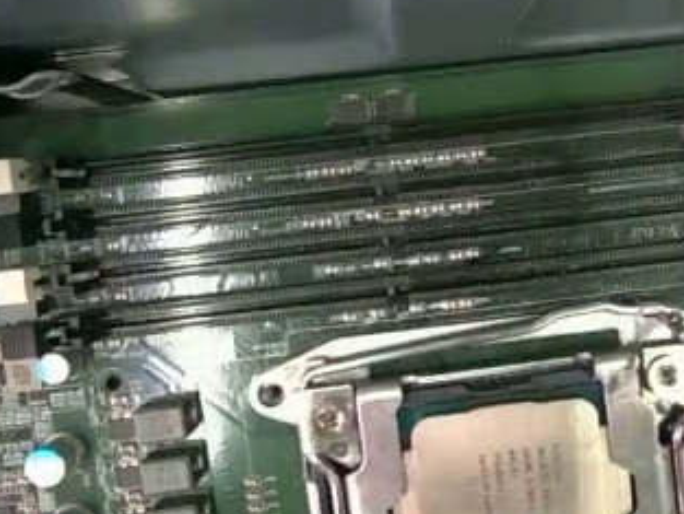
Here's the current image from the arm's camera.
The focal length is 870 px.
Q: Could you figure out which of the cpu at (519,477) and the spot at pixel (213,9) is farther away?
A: the cpu at (519,477)
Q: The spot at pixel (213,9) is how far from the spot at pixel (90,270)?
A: 7.3 centimeters
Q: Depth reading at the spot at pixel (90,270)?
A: 18.4 centimeters
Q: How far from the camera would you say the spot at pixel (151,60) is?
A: 16.6 centimeters
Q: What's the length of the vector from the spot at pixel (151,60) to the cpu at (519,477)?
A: 10.9 centimeters
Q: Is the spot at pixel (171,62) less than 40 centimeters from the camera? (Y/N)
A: Y
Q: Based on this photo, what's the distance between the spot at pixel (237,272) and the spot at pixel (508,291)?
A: 5.7 centimeters
